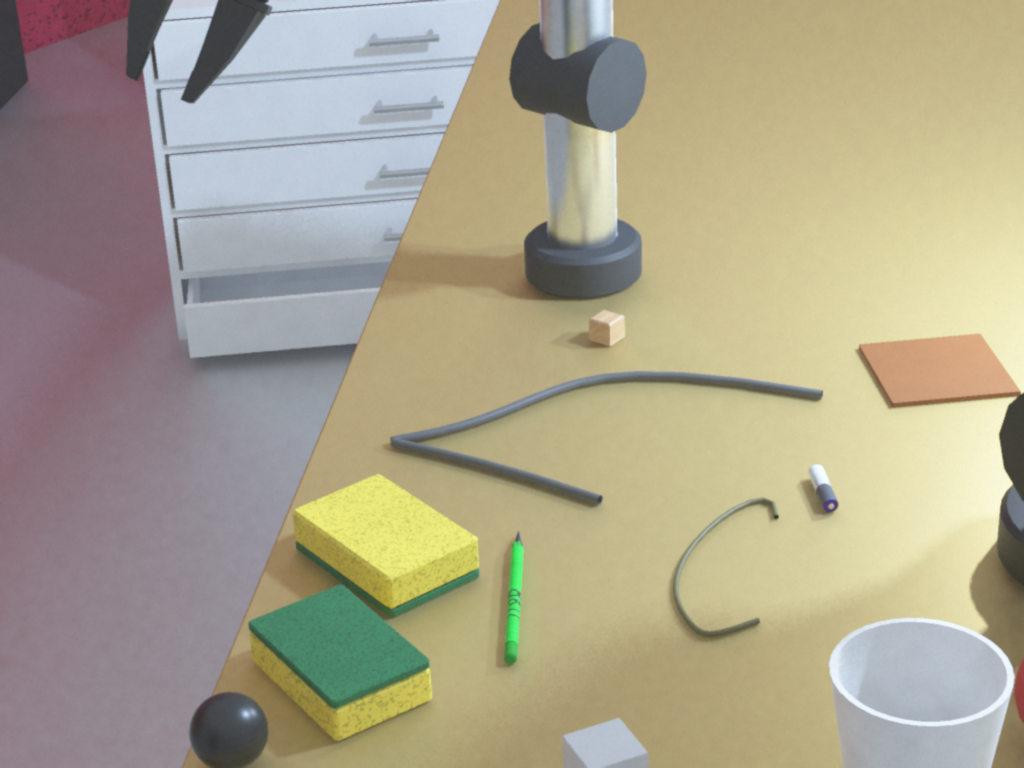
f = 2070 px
Camera-to-ball at (228, 731) range? Use feet. Answer in JSON.
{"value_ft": 3.6}

How far into the scene is the sponge at (386, 545), counting from the camera? Use feet. Answer in JSON.
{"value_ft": 4.2}

In terms of depth, which comes first from the camera: the surface at (266, 34) or the battery at (823, 488)? Answer in JSON.
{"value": "battery at (823, 488)"}

Please give distance of the pen at (514, 601) from the ball at (228, 731). Use feet. Answer in JSON.
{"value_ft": 0.7}

I'm checking: the surface at (356, 649) further than 9ft from the camera? Answer in JSON.
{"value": false}

how far away is the pen at (514, 601) from the camera in this shot
Use feet. Answer in JSON.
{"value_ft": 4.1}

Nearer to camera: the surface at (26, 22), or the surface at (211, 678)? Answer in JSON.
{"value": "surface at (211, 678)"}

